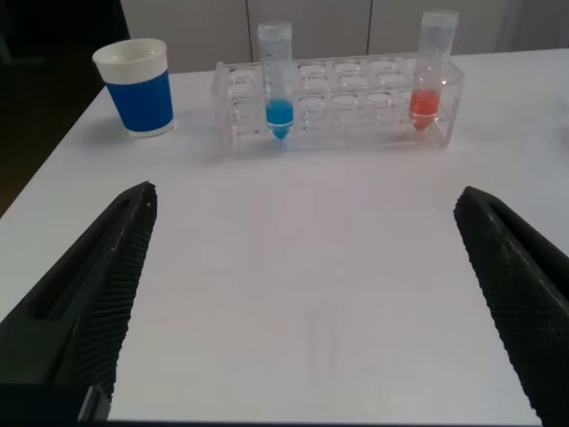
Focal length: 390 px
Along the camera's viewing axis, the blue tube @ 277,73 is 36.6 cm out.
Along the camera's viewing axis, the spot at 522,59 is 56.4 cm out.
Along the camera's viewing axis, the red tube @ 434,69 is 37.3 cm out.
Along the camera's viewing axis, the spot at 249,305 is 27.5 cm out.
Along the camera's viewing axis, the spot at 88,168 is 41.4 cm out.
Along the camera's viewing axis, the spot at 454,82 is 37.7 cm out.
